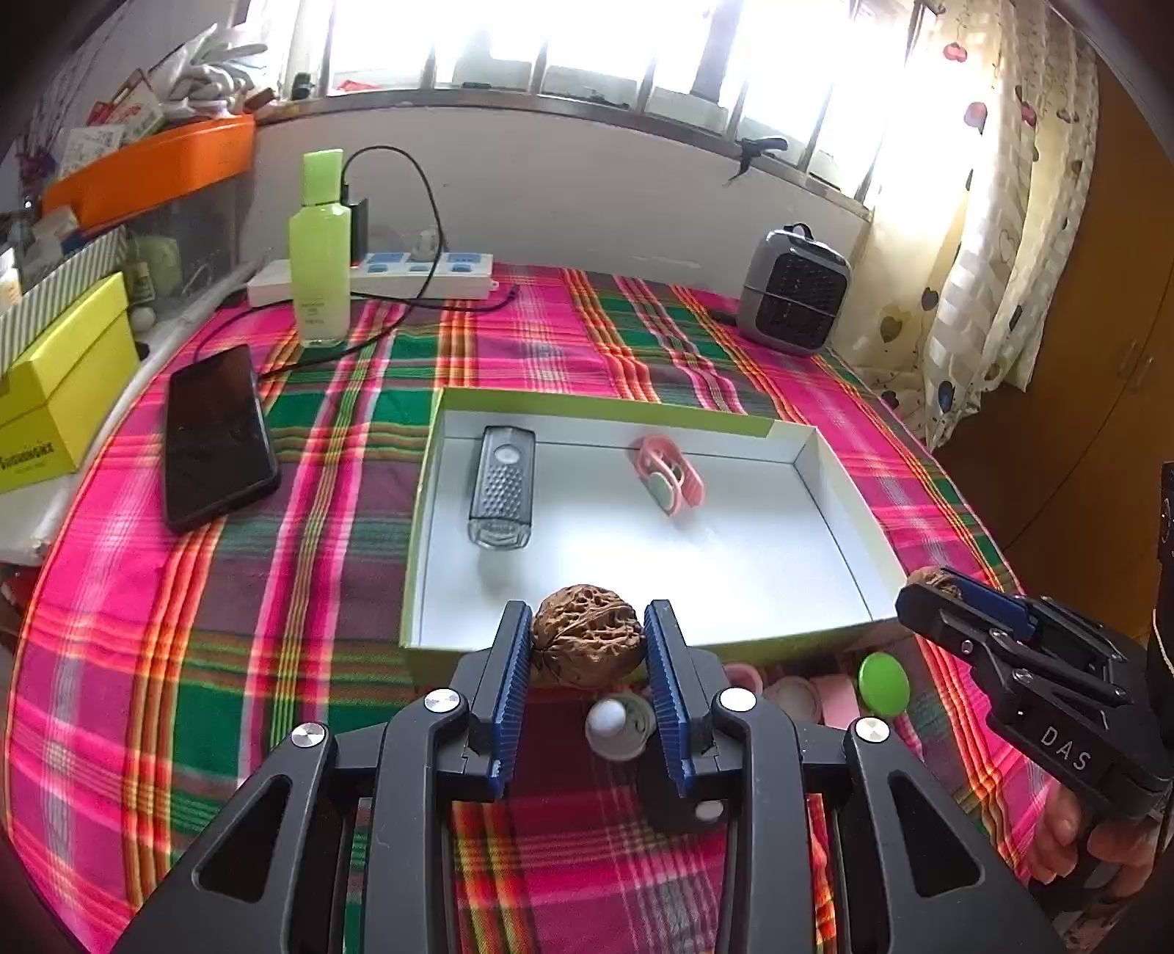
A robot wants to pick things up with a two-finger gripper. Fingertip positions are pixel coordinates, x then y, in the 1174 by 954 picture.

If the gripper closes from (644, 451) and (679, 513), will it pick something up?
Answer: No

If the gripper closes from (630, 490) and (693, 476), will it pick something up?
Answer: Yes

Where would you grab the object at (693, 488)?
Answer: [[599, 471], [723, 490]]

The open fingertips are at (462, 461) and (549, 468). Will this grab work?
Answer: Yes

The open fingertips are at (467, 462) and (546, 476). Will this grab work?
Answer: Yes

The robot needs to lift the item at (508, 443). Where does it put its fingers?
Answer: [[454, 490], [552, 501]]

